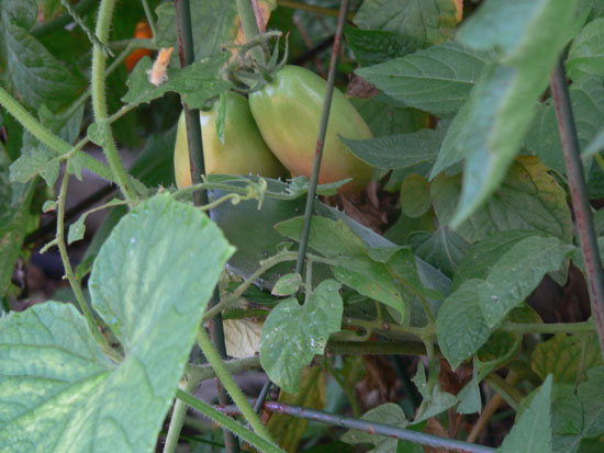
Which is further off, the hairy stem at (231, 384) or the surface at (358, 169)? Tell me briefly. The surface at (358, 169), it's more distant.
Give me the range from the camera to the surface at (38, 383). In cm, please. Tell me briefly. It's roughly 44.2 centimeters from the lens.
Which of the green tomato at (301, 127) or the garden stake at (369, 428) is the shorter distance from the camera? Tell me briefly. Closer: the garden stake
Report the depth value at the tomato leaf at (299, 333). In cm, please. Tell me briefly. Roughly 49.8 centimeters.
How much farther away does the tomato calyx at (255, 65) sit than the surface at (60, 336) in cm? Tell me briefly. Roughly 20.2 centimeters.
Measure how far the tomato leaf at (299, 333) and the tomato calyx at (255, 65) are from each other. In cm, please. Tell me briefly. Around 22.4 centimeters, point to point.
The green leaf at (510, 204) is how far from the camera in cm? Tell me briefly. Around 61.2 centimeters.
